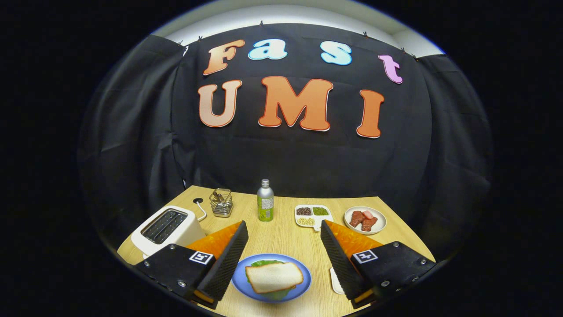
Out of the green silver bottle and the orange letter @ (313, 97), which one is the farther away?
orange letter
